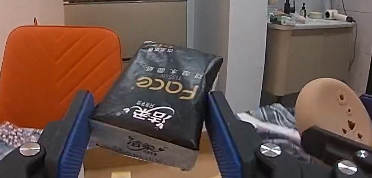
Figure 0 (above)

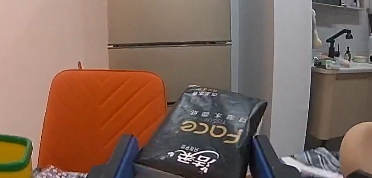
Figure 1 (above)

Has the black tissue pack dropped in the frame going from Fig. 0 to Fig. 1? Yes
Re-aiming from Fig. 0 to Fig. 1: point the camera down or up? Up
